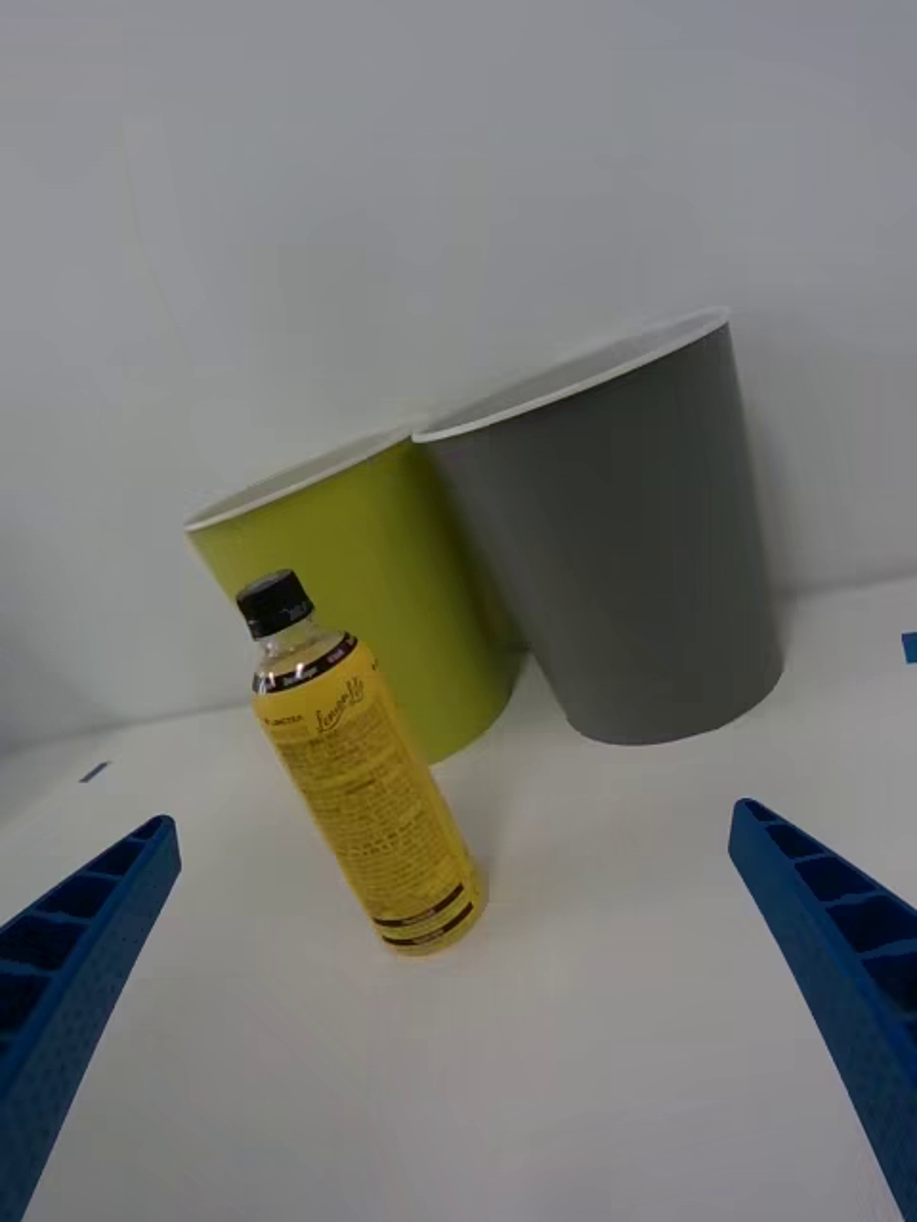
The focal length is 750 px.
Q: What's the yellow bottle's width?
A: 5.8 cm
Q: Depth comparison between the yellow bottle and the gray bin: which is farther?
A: The gray bin
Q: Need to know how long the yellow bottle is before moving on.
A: 20.9 cm
